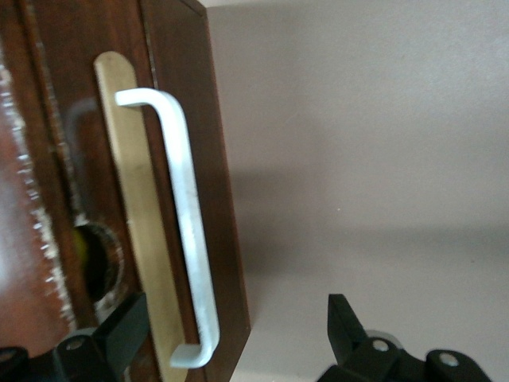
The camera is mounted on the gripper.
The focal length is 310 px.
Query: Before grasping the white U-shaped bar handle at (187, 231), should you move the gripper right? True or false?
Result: false
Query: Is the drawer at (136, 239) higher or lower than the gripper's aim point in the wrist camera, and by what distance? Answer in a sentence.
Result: The tool-frame vertical offset from the gripper line to the drawer at (136, 239) comes out to 3.8 cm up.
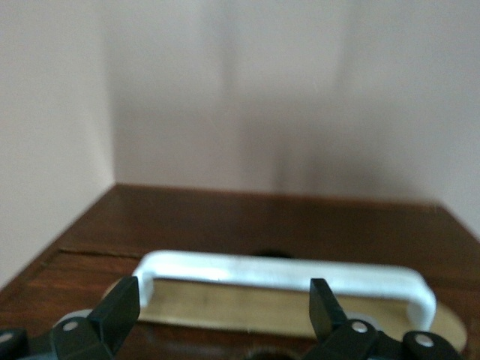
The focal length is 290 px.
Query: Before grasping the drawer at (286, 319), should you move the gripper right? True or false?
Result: true
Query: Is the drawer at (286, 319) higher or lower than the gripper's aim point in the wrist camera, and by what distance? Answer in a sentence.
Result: The tool-frame vertical offset from the gripper line to the drawer at (286, 319) comes out to 1.5 cm down.
